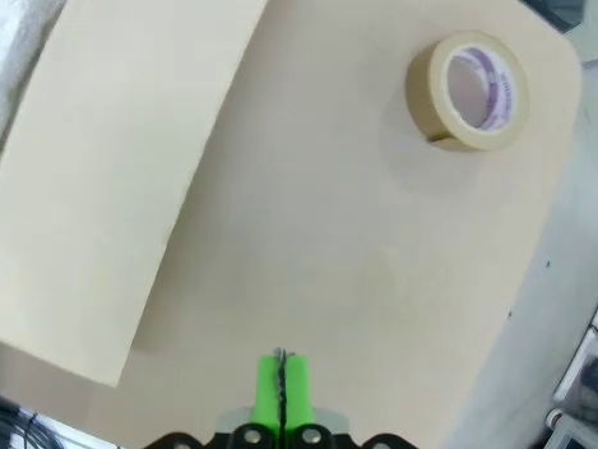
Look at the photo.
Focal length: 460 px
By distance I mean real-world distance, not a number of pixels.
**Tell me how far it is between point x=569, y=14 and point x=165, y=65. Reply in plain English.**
It's about 116.5 cm.

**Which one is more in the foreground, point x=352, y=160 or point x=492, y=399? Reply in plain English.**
Going with point x=352, y=160.

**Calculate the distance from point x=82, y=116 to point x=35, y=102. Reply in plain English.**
I get 3.6 cm.

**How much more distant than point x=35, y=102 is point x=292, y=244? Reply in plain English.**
Point x=292, y=244 is 15.1 cm farther back.

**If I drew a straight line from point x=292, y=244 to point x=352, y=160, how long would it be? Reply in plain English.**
Looks like 9.3 cm.

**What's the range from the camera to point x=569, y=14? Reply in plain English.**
96.9 cm, roughly.

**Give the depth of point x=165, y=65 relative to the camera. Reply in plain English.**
That's 26.2 cm.

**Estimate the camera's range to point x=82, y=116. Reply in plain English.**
Approximately 25.8 cm.

